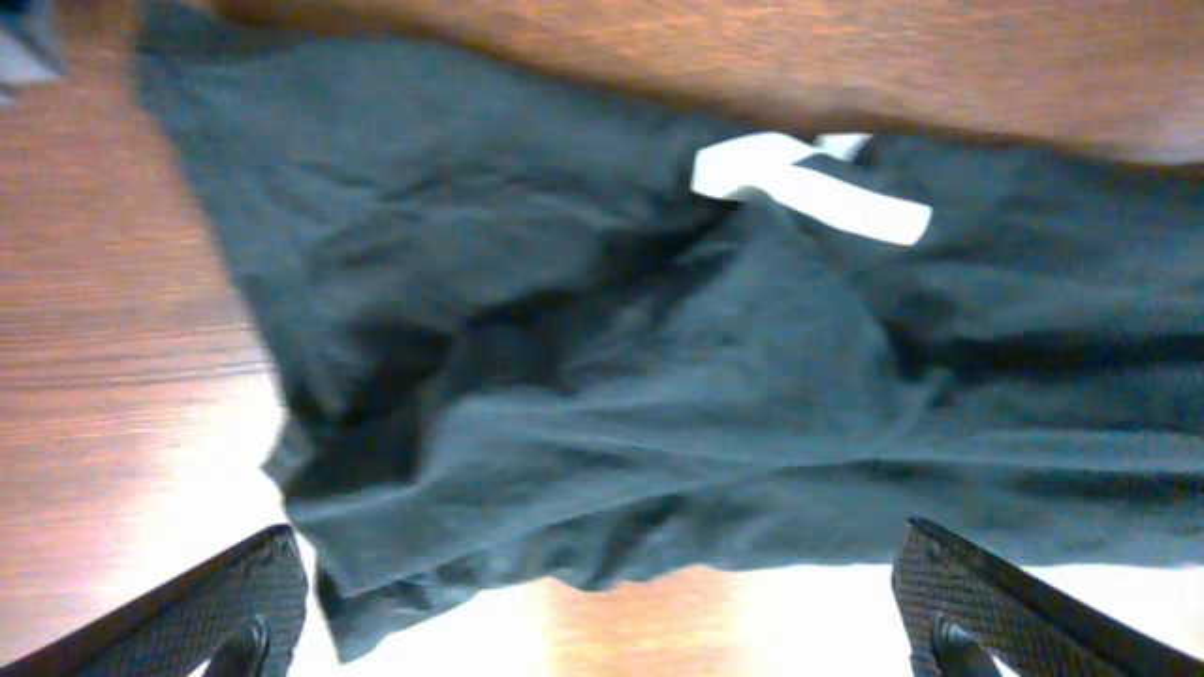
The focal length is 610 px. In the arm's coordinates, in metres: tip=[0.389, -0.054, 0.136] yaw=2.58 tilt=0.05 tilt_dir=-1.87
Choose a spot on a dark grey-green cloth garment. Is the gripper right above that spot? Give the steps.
Dark grey-green cloth garment: pixel (563, 377)
Going straight down, the gripper lands at: (606, 315)
Error right in the image ~ -0.012 m
Error up in the image ~ -0.016 m
Image right, in the arm's axes = (cos(yaw), sin(yaw)) = (cos(2.58), sin(2.58)) = (-0.846, 0.533)
Image up, in the arm's axes = (-sin(yaw), cos(yaw)) = (-0.533, -0.846)
Move = error right * image right + error up * image up = -0.012 * (-0.846, 0.533) + (-0.016) * (-0.533, -0.846) = (0.019, 0.007) m
Target = tip + move = (0.389, -0.054) + (0.019, 0.007) = (0.408, -0.047) m
Length of the move = sqrt(0.019**2 + 0.007**2) = 0.02025 m
Lined up (within 0.02 m)? 0.02025 >= 0.02, so no
